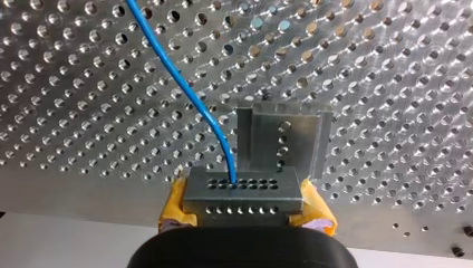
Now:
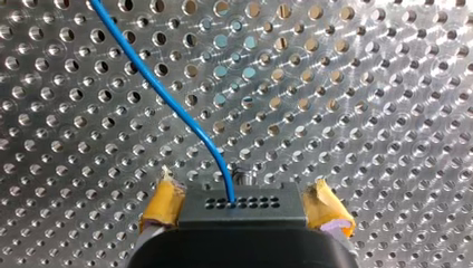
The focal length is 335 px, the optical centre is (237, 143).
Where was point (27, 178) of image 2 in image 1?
[70, 91]
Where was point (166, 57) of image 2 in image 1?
out of view
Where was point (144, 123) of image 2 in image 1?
[182, 43]
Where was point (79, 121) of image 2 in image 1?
[121, 38]
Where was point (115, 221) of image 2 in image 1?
[150, 138]
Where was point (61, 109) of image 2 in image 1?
[104, 25]
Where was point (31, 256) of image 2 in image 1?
[73, 165]
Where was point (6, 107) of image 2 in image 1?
[51, 20]
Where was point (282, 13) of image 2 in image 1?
out of view
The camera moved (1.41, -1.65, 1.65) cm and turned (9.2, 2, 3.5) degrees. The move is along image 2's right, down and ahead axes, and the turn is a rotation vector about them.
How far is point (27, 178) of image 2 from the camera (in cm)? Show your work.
Same point in image 1: (70, 91)
Lens distortion: small
With the camera's turn undone = (70, 91) rotated by (-9.2, -2, -3.5) degrees = (56, 155)
Disparity in x = 56 - 27 = 29 px
Pixels from centre = 56 - 237 = -181 px
Depth = (focal length * move right - pixels from centre * move ahead) / disparity = (335 * 1.41 - (-181) * 1.65) / 29 = (472.35 - (-298.65)) / 29 = 771 / 29 = 26.6 cm
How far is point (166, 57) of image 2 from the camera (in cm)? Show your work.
Same point in image 1: out of view, so can't triangulate
Depth by eye ≈ 22.7 cm
